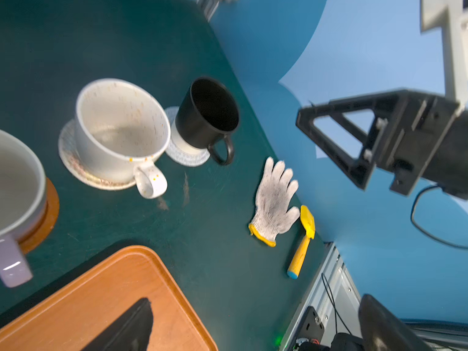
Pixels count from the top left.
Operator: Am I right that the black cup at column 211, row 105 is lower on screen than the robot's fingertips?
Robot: no
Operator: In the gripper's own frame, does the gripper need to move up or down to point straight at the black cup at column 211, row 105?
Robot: up
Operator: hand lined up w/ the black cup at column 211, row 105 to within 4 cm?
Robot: no
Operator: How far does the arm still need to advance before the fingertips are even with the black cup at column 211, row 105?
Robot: approximately 31.2 cm
